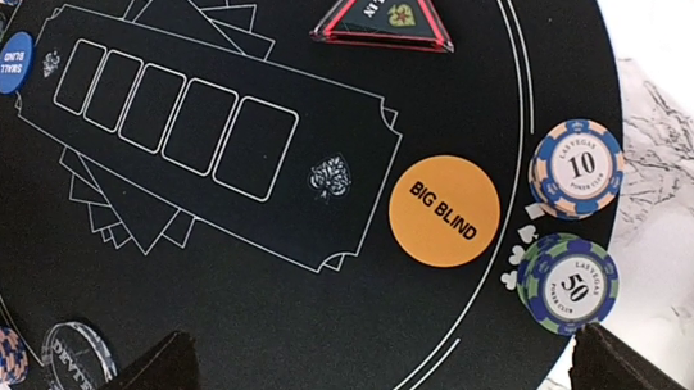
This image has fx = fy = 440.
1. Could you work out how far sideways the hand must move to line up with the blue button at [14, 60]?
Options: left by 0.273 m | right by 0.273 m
left by 0.273 m
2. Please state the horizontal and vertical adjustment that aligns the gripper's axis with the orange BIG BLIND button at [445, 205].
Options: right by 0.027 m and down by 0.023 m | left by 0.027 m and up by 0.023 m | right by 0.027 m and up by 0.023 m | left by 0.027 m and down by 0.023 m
right by 0.027 m and down by 0.023 m
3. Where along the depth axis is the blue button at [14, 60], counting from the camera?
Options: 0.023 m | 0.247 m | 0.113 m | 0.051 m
0.247 m
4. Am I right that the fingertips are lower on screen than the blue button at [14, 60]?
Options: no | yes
yes
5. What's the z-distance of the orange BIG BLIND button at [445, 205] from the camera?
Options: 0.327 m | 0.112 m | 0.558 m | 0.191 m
0.191 m
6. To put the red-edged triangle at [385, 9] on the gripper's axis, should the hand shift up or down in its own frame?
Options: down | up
up
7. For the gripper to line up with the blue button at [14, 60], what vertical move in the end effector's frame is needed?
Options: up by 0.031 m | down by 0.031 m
up by 0.031 m
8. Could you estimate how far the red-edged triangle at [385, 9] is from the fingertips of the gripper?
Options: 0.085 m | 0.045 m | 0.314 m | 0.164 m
0.164 m
